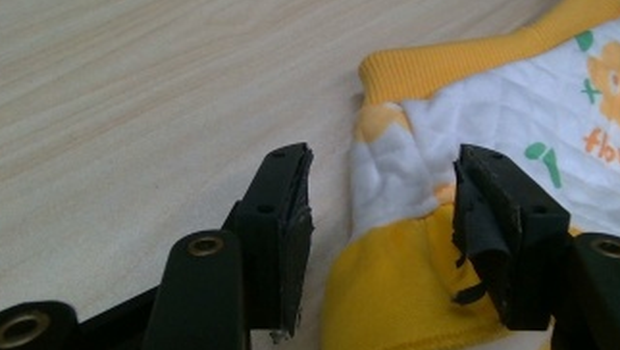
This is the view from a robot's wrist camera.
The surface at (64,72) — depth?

Looks like 6 inches.

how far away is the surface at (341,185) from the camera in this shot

Estimated at 5 inches.

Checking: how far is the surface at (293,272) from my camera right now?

The camera is 3 inches from the surface at (293,272).

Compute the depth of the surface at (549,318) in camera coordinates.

I'd say 3 inches.

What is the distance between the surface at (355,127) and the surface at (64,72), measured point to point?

Close to 4 inches.

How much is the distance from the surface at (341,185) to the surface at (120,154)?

About 3 inches, straight-line.

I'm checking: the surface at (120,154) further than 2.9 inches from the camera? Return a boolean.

True

